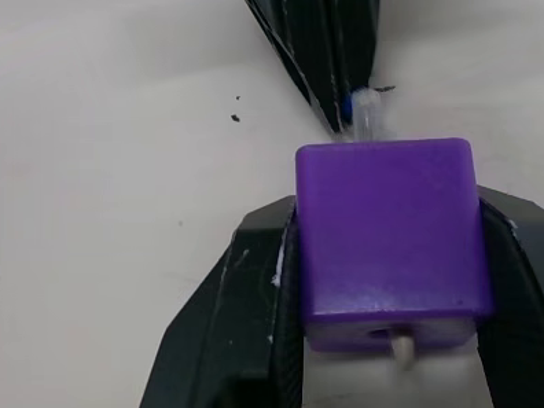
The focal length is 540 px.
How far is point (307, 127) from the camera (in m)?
0.12
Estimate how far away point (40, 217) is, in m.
0.12
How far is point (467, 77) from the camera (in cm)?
12.7
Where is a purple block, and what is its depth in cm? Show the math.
Location: (392, 241)
Edge pixels: (388, 141), (399, 336)
Size in the image = √((399 - 388)² + (336 - 141)²) = 195 px
True size ≈ 3.0 cm
Distance = focal length × true size / size in the image = 540 × 3.0 / 195 = 8.3 cm
